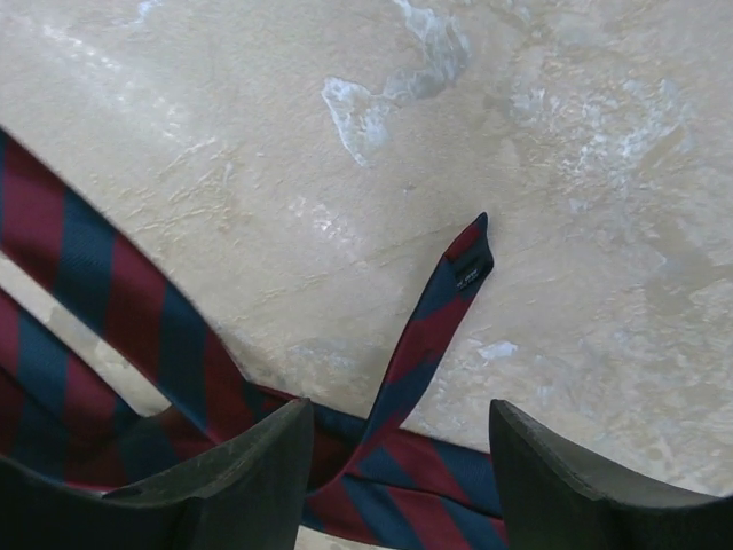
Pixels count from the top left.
The spot at x=64, y=274 appears at a camera distance of 8 inches.
Measured from the camera, the farther of the spot at x=242, y=321 and the spot at x=672, y=54 is the spot at x=242, y=321.
Seen from the camera, of the spot at x=668, y=470 and the spot at x=517, y=117 the further one is the spot at x=668, y=470.
The distance from the spot at x=212, y=374 to the spot at x=672, y=54 is 9 inches.
From where the picture was taken, the spot at x=318, y=148 is about 8 inches away.
